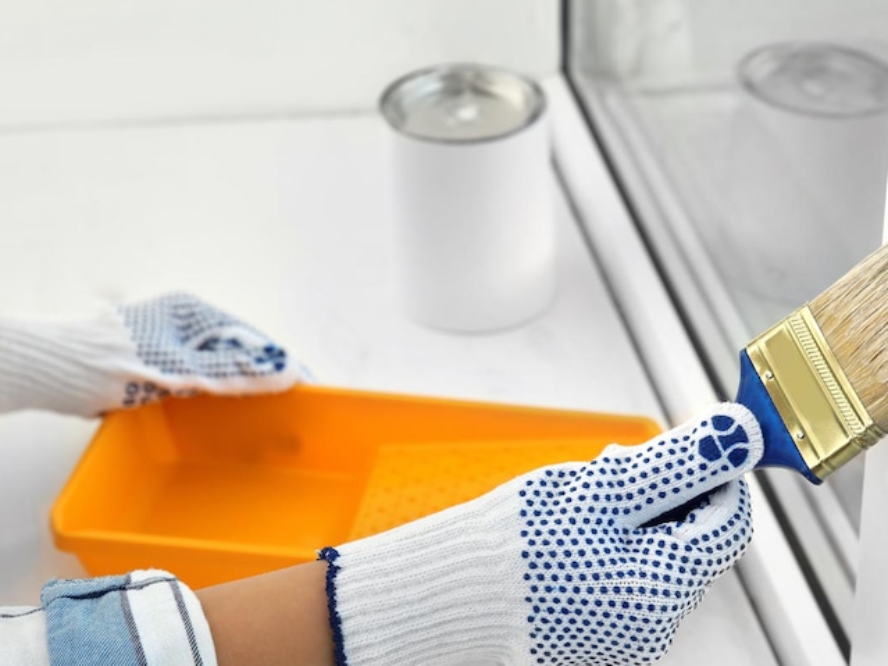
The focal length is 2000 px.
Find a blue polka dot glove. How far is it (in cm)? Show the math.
Position in the image: (549, 566)
Edges: (336, 641), (745, 495)
Span in pixels = sqrt((745 - 336)^2 + (641 - 495)^2) = 434 px
Physical span: about 18.9 cm
Distance = focal length * physical span / span in pixels = 2000 * 18.9 / 434 = 87.1 cm
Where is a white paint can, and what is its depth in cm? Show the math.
Position in the image: (471, 198)
Edges: (457, 64), (485, 328)
Span in pixels = sqrt((485 - 457)^2 + (328 - 64)^2) = 265 px
Physical span: about 15.6 cm
Distance = focal length * physical span / span in pixels = 2000 * 15.6 / 265 = 117.7 cm
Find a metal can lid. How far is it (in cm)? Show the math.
Position in the image: (462, 103)
Edges: (380, 104), (545, 102)
Span in pixels = sqrt((545 - 380)^2 + (104 - 102)^2) = 165 px
Physical span: about 9.8 cm
Distance = focal length * physical span / span in pixels = 2000 * 9.8 / 165 = 118.8 cm
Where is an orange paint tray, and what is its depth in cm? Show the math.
Position in the image: (296, 473)
Edges: (50, 515), (655, 423)
Span in pixels = sqrt((655 - 50)^2 + (515 - 423)^2) = 612 px
Physical span: about 32.7 cm
Distance = focal length * physical span / span in pixels = 2000 * 32.7 / 612 = 106.9 cm
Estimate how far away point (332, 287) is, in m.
1.272
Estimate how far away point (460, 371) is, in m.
1.186
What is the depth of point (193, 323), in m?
1.100
